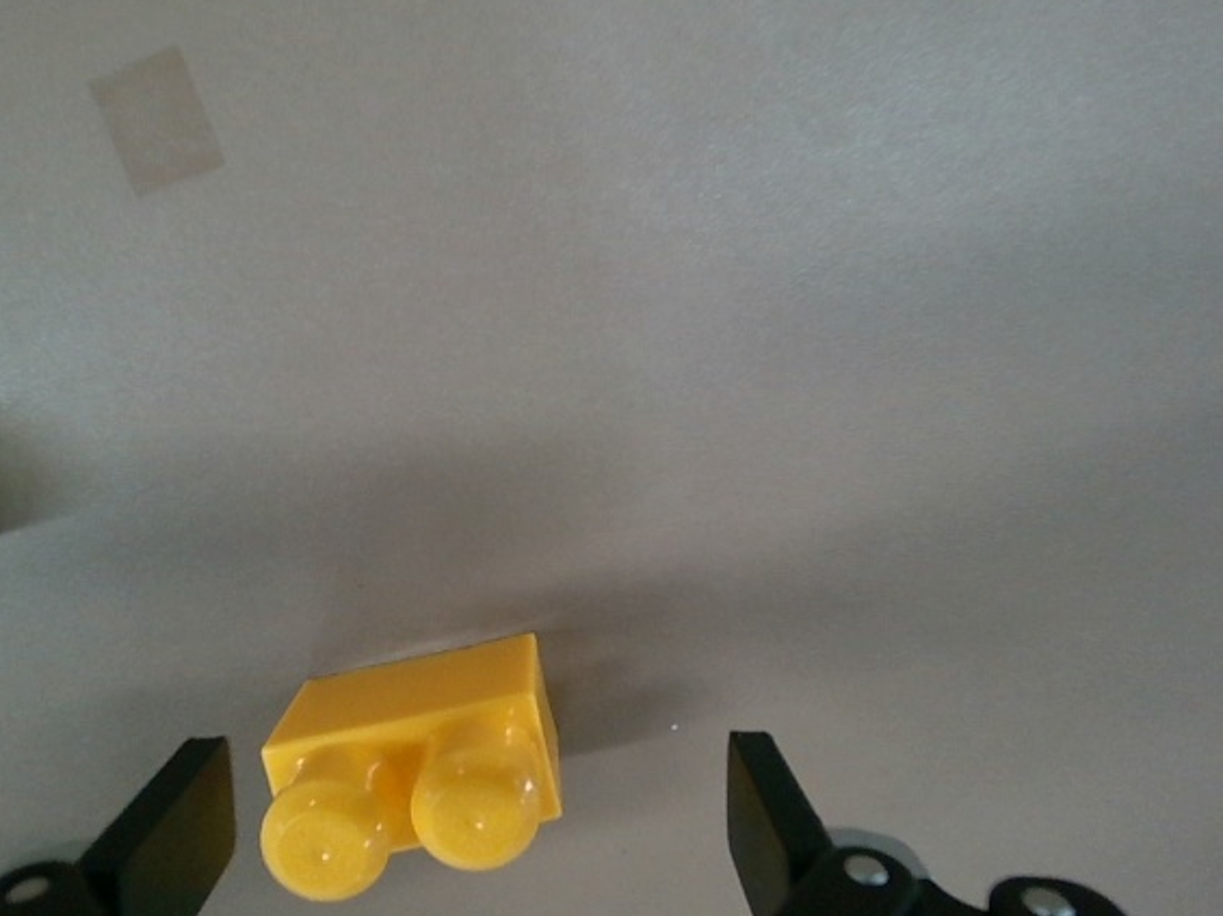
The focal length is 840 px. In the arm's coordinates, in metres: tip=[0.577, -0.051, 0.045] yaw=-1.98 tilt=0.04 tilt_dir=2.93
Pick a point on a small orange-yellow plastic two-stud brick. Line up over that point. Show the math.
Small orange-yellow plastic two-stud brick: at (431, 750)
Going straight down, the gripper lands at: (490, 700)
Error right in the image ≈ -0.012 m
Error up in the image ≈ -0.007 m
Image right, in the arm's axes = (cos(yaw), sin(yaw)) = (cos(-1.98), sin(-1.98)) = (-0.398, -0.917)
Image up, in the arm's axes = (-sin(yaw), cos(yaw)) = (0.917, -0.398)
Move = error right * image right + error up * image up = -0.012 * (-0.398, -0.917) + (-0.007) * (0.917, -0.398) = (-0.002, 0.014) m
Target = tip + move = (0.577, -0.051) + (-0.002, 0.014) = (0.575, -0.037) m
Length of the move = sqrt((-0.002)^2 + 0.014^2) = 0.014 m
Already lined up (within 0.02 m)? 0.014 < 0.02, so yes
